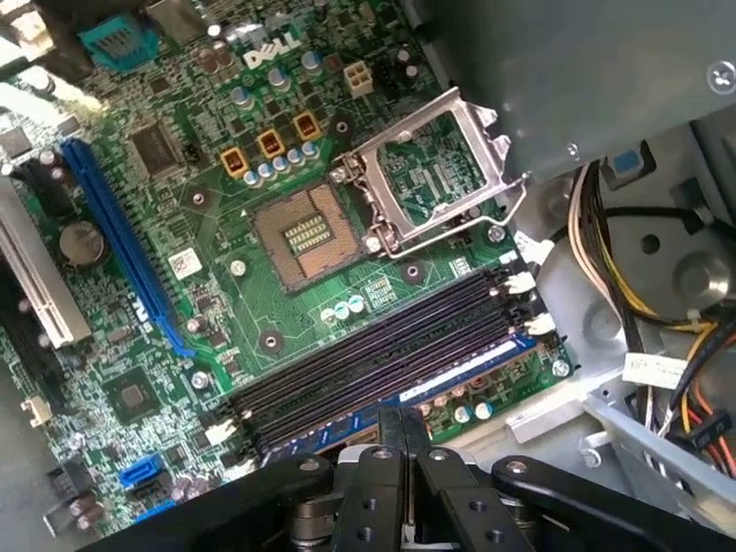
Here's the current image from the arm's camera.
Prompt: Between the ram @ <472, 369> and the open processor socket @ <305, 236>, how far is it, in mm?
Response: 96 mm

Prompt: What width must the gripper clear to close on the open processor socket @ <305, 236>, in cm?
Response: 3.9 cm

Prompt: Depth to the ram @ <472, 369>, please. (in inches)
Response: 7.3 in

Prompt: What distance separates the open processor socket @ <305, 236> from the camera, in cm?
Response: 21.4 cm

